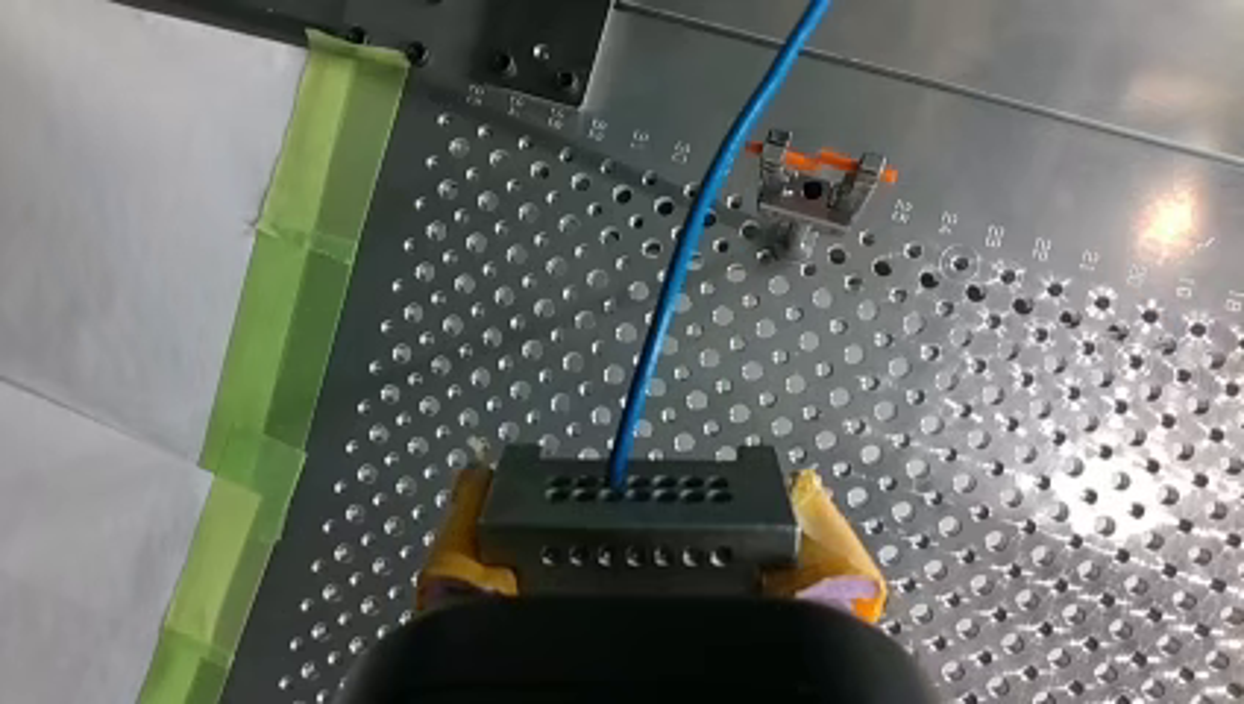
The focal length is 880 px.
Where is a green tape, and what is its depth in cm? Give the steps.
Pixel: (318, 203)
Endpoints: (223, 364), (317, 389)
Size in the image = sqrt((317 - 223)**2 + (389 - 364)**2) = 97 px
Physical size ~ 4.9 cm
Distance from the camera = focal length * physical size / size in the image = 880 * 4.9 / 97 = 44.5 cm
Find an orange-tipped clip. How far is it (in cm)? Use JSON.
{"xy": [805, 162], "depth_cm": 23.4}
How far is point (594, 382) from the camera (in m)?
0.405
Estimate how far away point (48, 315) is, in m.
0.446
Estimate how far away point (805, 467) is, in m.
0.393
